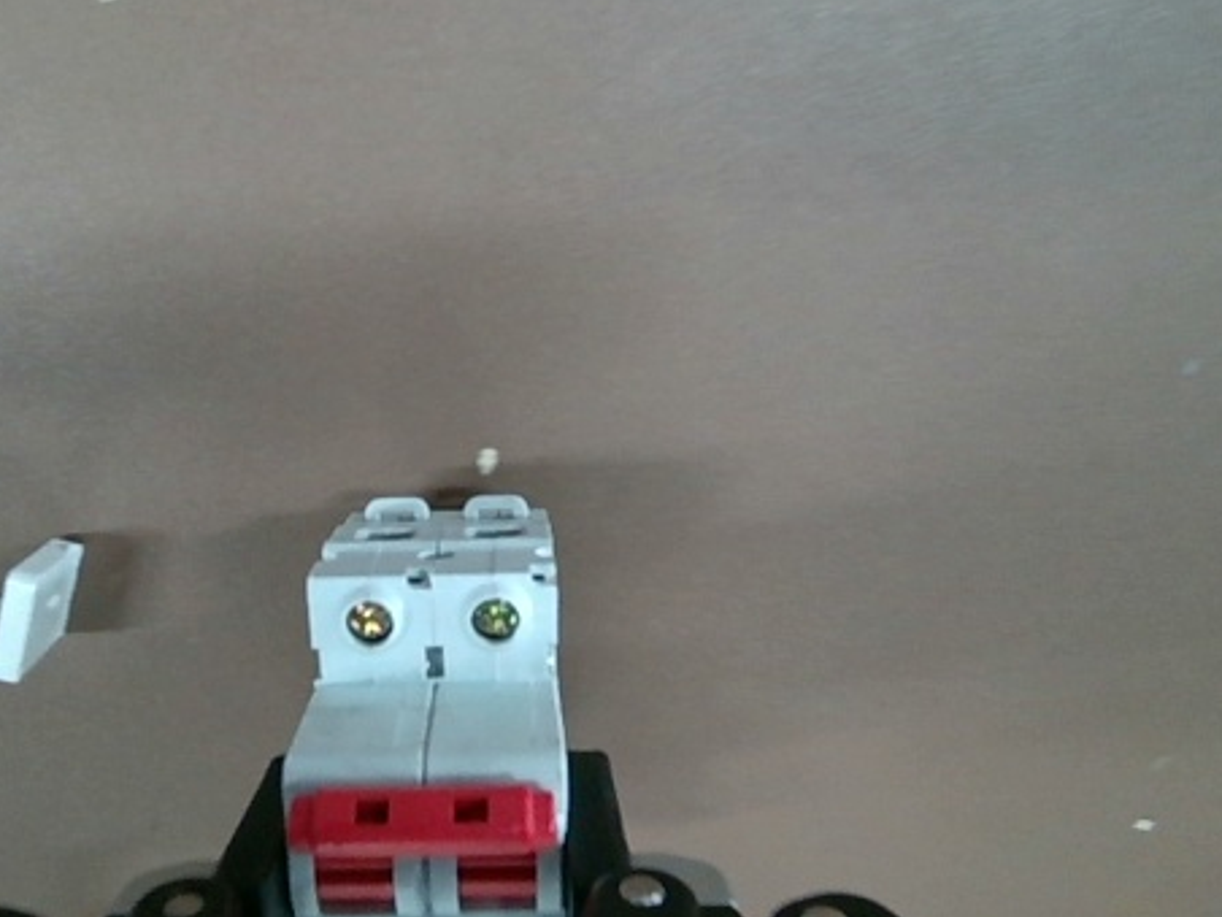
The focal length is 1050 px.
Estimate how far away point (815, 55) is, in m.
0.181
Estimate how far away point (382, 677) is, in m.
0.154
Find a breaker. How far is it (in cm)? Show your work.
Position in the image: (436, 831)
Edges: (285, 780), (566, 780)
Size in pixels = 566 - 285 = 281 px
Actual size ≈ 3.6 cm
Distance from the camera = focal length · actual size / size in pixels = 1050 · 3.6 / 281 = 13.5 cm
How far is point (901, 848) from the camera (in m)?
0.220
